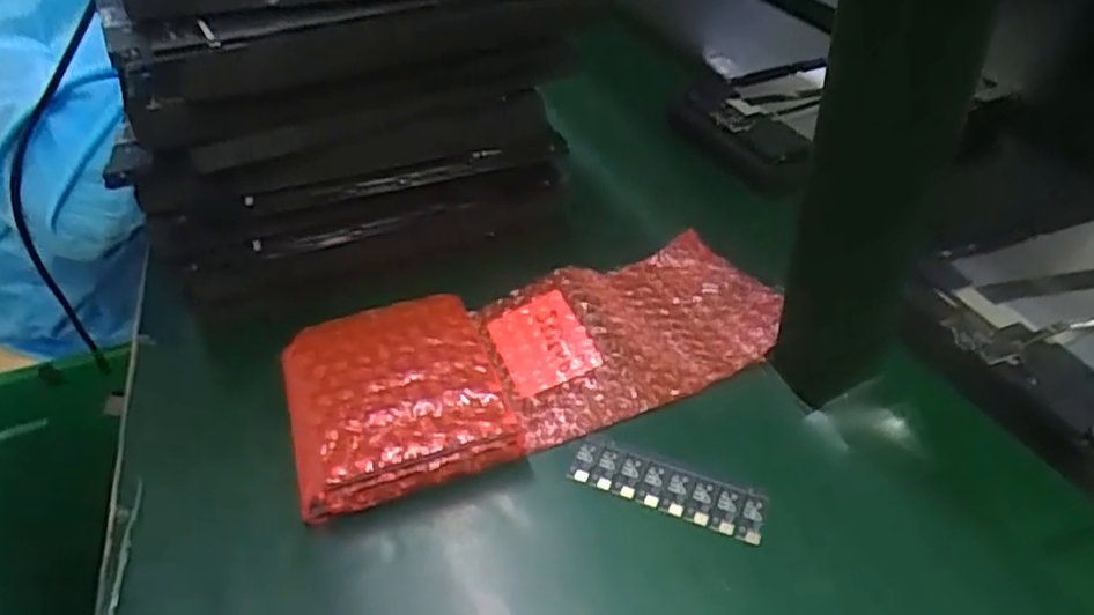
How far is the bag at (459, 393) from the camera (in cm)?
41.9
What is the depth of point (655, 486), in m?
0.35
